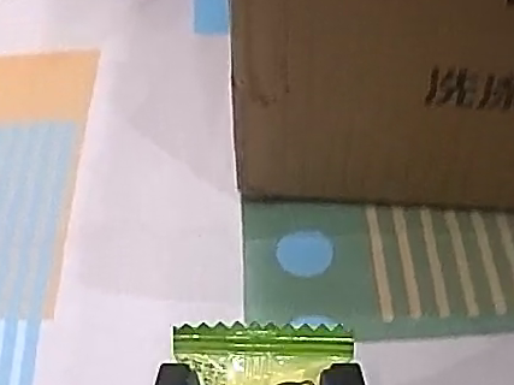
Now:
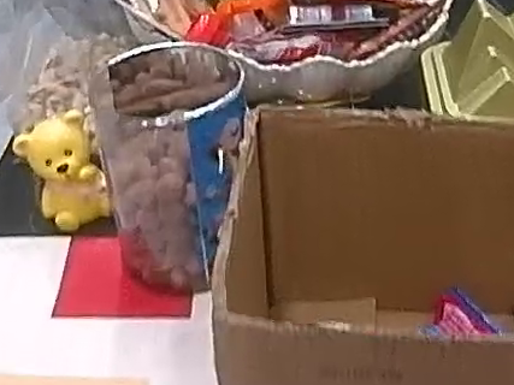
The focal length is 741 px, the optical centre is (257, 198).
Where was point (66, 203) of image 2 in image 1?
out of view
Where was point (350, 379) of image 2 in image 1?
out of view
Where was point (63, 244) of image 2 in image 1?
out of view
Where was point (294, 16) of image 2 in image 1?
out of view
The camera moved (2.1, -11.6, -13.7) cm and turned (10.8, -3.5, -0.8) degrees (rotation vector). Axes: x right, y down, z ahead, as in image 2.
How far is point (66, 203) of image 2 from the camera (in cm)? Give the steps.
In image 1: out of view, so can't triangulate
Estimated depth ≈ 54.7 cm
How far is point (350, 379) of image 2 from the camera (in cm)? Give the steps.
In image 1: out of view, so can't triangulate
Estimated depth ≈ 28.4 cm
